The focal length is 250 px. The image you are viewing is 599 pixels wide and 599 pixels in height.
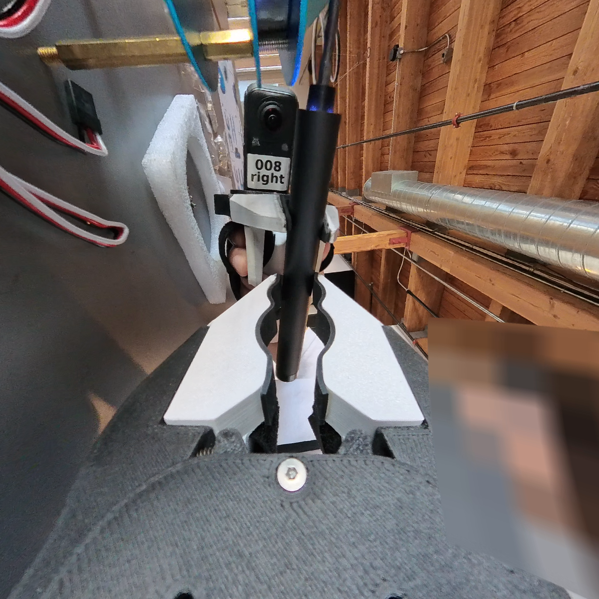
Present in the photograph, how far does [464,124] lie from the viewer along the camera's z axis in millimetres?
2610

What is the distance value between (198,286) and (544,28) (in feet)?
10.839

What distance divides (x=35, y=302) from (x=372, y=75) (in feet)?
19.258

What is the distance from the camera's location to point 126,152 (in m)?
0.108

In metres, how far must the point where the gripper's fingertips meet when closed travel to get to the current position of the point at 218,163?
0.236

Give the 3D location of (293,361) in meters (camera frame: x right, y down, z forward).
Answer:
(-0.004, 0.037, 0.150)

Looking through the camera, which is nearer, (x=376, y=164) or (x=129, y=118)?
(x=129, y=118)

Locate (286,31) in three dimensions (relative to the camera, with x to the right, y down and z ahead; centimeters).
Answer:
(-0.4, -8.3, 7.8)

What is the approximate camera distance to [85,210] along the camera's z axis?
0.078 m

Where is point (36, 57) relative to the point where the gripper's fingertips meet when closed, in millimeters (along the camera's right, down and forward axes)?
(-72, -52, -83)

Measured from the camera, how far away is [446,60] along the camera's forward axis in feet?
9.347

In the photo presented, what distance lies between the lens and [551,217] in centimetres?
142.7

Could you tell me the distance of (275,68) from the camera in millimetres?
4385

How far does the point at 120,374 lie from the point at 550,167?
2581 millimetres

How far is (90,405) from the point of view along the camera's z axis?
7.3 cm

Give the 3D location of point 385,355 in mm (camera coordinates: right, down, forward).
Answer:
(28, 18, 82)

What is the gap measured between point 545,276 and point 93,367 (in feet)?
7.736

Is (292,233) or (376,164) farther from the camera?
(376,164)

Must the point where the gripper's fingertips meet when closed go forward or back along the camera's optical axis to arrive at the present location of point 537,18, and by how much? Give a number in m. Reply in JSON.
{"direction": "forward", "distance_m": 1.796}

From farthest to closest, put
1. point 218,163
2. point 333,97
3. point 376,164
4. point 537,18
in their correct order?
point 376,164 → point 537,18 → point 218,163 → point 333,97

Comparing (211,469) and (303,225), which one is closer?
(211,469)

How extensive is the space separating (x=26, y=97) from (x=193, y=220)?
8.8 centimetres

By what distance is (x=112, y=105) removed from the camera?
0.335 ft

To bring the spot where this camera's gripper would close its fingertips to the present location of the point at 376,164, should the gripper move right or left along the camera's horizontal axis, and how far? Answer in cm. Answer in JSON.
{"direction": "right", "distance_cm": 150.2}

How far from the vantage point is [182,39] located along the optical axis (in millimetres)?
69

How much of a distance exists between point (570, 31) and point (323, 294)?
122.94 inches

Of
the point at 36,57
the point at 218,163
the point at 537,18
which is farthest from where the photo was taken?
the point at 537,18
